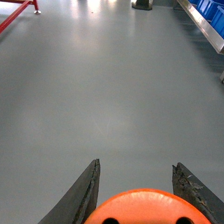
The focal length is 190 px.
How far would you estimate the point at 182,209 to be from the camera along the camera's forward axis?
0.06 metres

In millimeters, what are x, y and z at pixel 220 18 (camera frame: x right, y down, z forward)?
(1003, -871, 1708)

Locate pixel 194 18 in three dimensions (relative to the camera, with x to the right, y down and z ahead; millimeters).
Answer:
(927, -1061, 2082)

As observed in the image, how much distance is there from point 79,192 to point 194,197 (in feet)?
0.15

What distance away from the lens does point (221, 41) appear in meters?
1.59

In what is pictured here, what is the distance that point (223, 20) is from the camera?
1.65 m

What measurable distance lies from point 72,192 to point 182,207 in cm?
4.3

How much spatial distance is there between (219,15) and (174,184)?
6.917 ft

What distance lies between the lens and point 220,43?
5.296 feet

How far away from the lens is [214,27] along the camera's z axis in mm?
1764

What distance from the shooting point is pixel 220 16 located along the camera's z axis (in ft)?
5.59

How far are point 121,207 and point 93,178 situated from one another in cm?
2.3

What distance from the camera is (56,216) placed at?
0.06 m

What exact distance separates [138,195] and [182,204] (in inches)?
0.61

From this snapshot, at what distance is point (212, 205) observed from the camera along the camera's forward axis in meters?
0.07

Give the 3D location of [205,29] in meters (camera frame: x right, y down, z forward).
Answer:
(0.935, -0.826, 1.843)

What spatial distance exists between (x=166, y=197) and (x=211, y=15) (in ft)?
7.64

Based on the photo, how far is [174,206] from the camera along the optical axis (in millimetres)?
62
